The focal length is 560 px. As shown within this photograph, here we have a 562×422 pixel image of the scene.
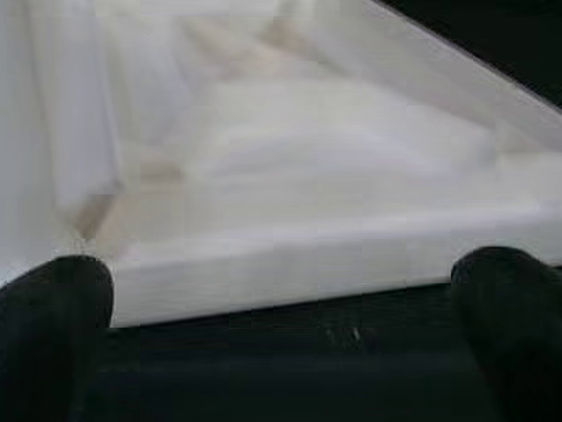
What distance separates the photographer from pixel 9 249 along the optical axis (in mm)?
184

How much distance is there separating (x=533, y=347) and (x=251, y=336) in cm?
17.8

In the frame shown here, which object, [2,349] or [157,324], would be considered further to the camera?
[157,324]

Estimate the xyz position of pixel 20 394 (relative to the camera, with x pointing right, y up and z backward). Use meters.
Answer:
(-0.031, -0.022, -0.067)

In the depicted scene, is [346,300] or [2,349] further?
[346,300]

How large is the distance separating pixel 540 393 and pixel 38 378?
0.216 ft

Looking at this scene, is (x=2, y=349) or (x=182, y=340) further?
(x=182, y=340)

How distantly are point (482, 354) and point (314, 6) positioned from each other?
48.9 cm

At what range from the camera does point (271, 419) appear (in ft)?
0.74

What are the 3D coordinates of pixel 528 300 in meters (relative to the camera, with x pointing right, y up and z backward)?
(0.035, -0.012, -0.085)

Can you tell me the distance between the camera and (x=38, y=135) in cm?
17.3

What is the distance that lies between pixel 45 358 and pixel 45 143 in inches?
4.83

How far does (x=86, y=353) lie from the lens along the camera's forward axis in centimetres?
8.7

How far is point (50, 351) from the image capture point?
0.07 meters

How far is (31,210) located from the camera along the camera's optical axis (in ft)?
0.60

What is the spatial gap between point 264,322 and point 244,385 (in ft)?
0.11

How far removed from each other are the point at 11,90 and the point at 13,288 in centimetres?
10.4

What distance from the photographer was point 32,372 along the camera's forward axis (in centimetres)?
7.0

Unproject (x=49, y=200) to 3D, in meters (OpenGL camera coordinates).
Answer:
(-0.078, 0.003, -0.184)

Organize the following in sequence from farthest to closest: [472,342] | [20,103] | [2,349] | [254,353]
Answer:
[254,353] → [20,103] → [472,342] → [2,349]

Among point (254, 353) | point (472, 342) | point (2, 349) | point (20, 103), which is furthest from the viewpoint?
point (254, 353)

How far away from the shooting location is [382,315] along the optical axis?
26.8cm

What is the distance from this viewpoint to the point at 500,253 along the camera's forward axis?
95 millimetres
